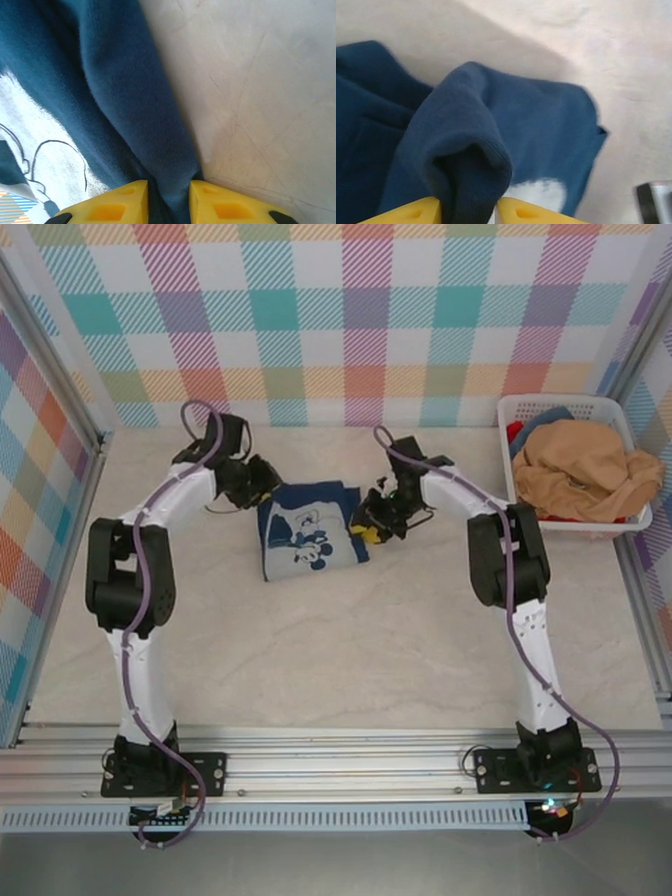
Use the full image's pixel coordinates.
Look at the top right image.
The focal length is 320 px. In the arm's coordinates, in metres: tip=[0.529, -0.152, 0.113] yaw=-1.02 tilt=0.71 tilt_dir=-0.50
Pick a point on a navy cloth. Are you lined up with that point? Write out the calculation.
Navy cloth: at (467, 141)
Where the gripper would land if lowered straight down: (469, 214)
Offset right in the image ~ 0.001 m
Offset up in the image ~ 0.021 m
Image right, in the arm's axes = (cos(yaw), sin(yaw)) = (cos(-1.02), sin(-1.02)) = (0.523, -0.852)
Image up, in the arm's axes = (-sin(yaw), cos(yaw)) = (0.852, 0.523)
Move = offset right * image right + offset up * image up = 0.001 * (0.523, -0.852) + 0.021 * (0.852, 0.523) = (0.018, 0.010) m
New position = tip + move = (0.529, -0.152) + (0.018, 0.010) = (0.547, -0.142) m
Distance to move = sqrt(0.018**2 + 0.010**2) = 0.021 m
Lined up (within 0.02 m)? 0.021 >= 0.02, so no
